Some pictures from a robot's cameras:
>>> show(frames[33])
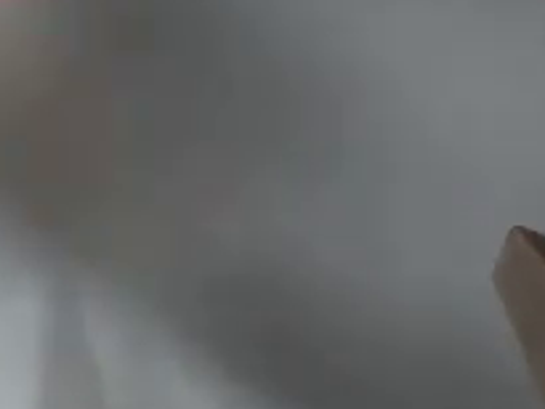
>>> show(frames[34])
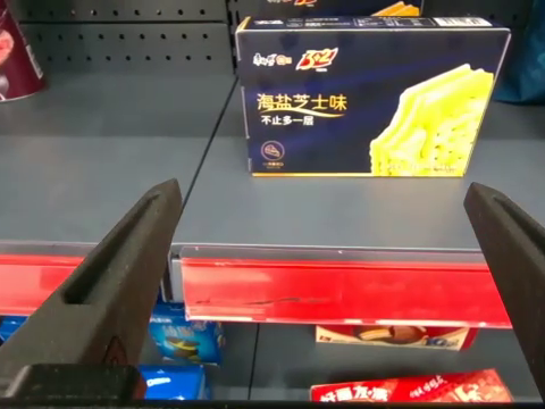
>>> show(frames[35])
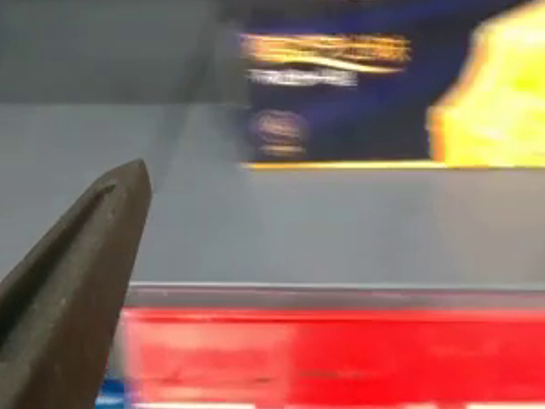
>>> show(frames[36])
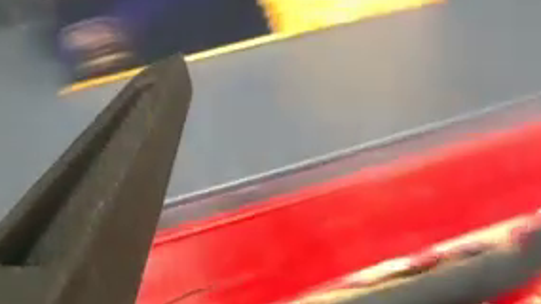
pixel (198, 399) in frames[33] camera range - 27 centimetres.
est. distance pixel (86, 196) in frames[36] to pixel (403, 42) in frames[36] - 21 centimetres.
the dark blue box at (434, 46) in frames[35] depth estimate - 25 centimetres.
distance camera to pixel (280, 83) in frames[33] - 32 centimetres.
